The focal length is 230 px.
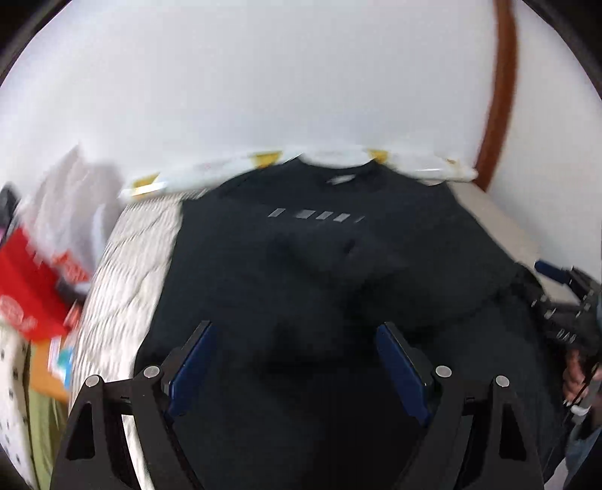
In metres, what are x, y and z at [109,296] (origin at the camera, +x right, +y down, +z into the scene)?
(-0.238, 0.043, 0.217)

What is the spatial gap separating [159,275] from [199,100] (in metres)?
0.309

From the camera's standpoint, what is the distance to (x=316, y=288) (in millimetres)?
220

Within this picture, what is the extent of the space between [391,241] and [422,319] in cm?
11.3

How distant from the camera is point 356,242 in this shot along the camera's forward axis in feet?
0.873

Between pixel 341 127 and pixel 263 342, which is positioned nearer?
pixel 263 342

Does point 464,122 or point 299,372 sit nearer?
point 299,372

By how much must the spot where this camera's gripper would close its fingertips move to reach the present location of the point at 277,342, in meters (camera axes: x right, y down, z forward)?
(-0.016, 0.030, 0.050)

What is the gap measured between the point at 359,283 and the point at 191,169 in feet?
1.138

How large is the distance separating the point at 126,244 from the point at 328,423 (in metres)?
0.350

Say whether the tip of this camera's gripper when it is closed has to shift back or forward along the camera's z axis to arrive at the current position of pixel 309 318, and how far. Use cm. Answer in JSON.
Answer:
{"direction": "forward", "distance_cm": 6.7}

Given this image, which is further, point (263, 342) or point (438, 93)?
point (438, 93)

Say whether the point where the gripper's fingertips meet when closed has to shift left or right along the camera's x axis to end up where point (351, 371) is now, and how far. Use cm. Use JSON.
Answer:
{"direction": "right", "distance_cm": 4.3}

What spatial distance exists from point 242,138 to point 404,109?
0.359m

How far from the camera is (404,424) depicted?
0.130 metres

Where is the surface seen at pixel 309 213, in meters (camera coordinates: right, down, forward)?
(0.016, -0.065, 0.301)

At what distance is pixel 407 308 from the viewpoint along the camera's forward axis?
206mm

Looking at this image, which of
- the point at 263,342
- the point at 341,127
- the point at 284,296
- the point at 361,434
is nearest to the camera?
the point at 361,434

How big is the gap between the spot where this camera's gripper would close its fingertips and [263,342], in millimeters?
64

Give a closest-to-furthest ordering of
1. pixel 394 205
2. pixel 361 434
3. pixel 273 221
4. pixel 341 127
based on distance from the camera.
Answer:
pixel 361 434 → pixel 273 221 → pixel 394 205 → pixel 341 127

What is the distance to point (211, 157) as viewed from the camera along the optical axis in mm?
387

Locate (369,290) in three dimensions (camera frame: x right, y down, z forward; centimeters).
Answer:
(7.2, 2.7, 22.0)

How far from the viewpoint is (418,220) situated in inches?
12.28

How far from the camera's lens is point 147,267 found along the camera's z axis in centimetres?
25.2

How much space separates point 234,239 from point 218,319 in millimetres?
100

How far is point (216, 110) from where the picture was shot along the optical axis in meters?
0.329

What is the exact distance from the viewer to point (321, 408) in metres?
0.144
